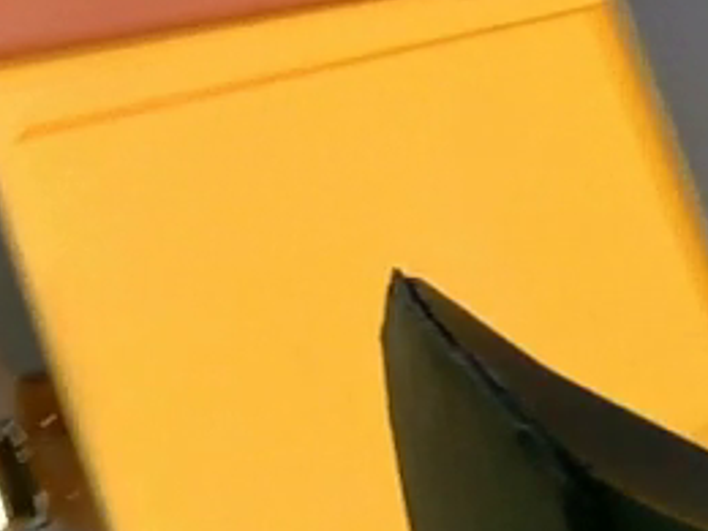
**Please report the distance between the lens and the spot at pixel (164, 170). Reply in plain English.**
Roughly 8.9 in.

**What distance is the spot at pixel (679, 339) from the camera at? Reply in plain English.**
13.2 in from the camera.

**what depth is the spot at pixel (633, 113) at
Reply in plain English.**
Close to 13.7 in.

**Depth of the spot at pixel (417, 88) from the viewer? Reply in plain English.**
Close to 11.3 in.

